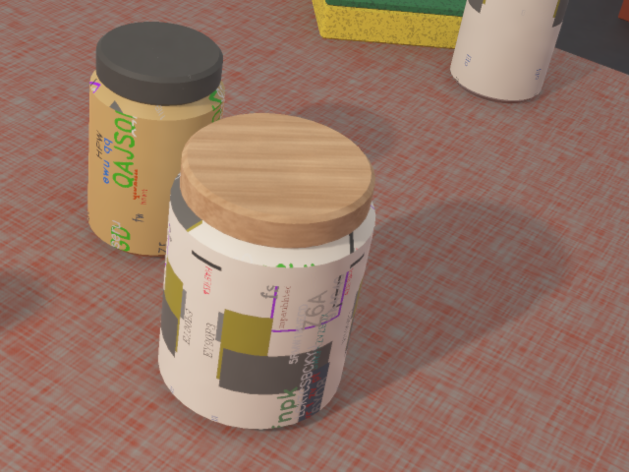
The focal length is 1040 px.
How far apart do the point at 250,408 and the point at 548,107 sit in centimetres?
38.4

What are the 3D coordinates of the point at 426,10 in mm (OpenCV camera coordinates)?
(81, -164, 752)

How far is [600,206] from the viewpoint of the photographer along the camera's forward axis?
0.631m

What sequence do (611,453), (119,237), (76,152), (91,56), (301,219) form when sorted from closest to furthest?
1. (301,219)
2. (611,453)
3. (119,237)
4. (76,152)
5. (91,56)

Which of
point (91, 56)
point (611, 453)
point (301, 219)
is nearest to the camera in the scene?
point (301, 219)

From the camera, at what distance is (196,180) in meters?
0.390

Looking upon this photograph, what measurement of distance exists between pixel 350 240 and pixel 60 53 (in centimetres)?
36.0

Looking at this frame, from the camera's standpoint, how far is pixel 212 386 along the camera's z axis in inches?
16.85

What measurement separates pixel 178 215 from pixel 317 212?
5.7 cm

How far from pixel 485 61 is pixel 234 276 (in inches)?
14.45

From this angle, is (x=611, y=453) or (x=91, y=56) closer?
(x=611, y=453)

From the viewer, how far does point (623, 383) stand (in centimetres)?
50.5

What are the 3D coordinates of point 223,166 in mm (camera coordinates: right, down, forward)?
(-35, -27, 399)

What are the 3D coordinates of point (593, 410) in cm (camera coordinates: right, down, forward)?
(13.0, 8.2, 48.7)

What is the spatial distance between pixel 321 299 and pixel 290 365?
3.4cm

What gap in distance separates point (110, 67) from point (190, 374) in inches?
5.73

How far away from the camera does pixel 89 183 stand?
520mm

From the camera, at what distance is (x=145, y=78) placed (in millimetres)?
466

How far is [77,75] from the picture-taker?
666 millimetres

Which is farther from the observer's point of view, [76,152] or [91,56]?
[91,56]

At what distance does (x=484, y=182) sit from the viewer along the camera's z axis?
63.3 cm

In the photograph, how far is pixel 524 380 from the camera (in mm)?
497
